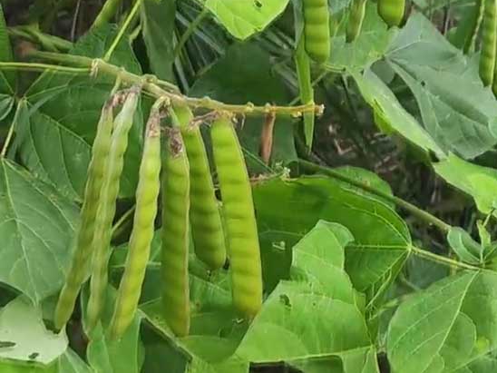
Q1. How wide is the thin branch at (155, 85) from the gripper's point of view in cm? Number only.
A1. 0.6

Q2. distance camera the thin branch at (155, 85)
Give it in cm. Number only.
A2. 66.7

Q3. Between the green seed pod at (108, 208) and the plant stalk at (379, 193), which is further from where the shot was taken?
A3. plant stalk

